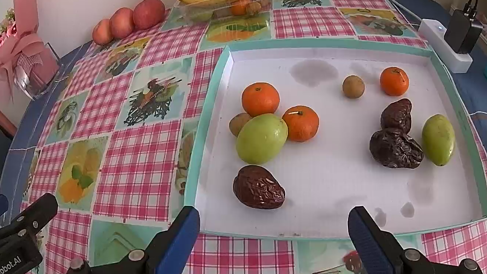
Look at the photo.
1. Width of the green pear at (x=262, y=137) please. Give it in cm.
3.8 cm
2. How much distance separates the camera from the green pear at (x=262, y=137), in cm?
19.1 cm
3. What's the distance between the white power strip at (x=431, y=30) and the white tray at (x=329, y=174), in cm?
32.6 cm
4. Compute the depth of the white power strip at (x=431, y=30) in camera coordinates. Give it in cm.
27.7 cm
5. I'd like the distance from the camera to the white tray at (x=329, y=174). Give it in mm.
206 mm
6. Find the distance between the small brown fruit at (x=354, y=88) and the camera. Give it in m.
0.229 m
